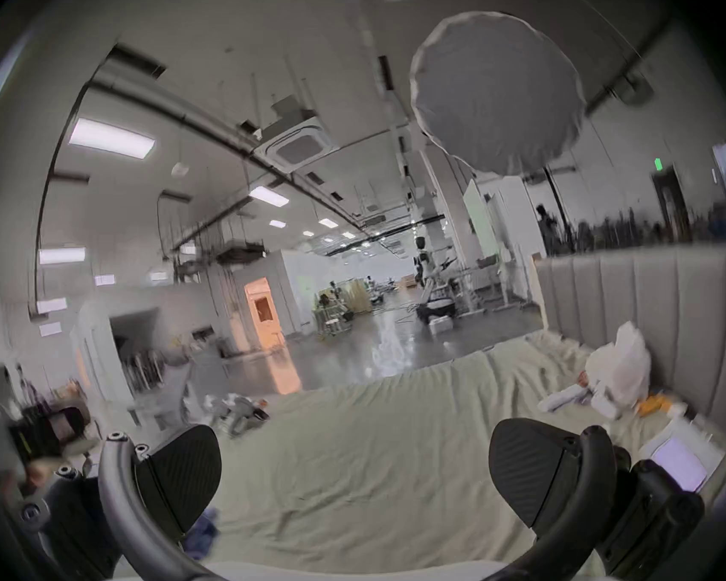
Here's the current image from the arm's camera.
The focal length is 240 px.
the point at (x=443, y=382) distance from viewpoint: 0.92 m
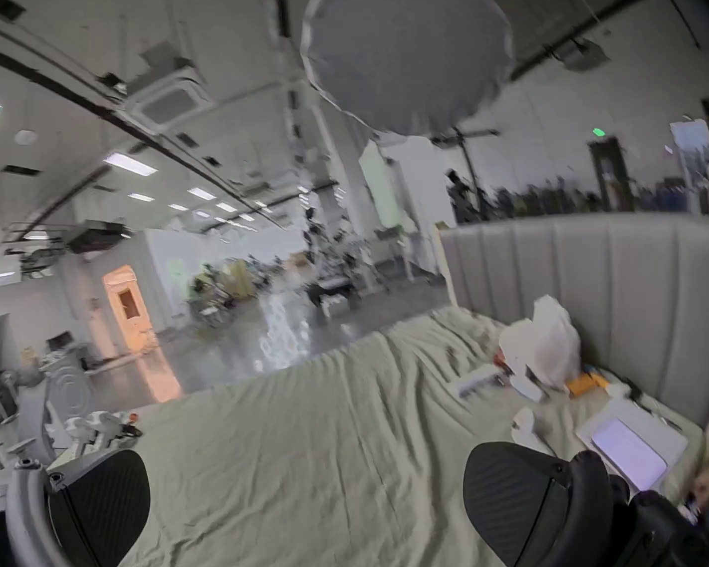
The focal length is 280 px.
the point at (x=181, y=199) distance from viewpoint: 6.68 m
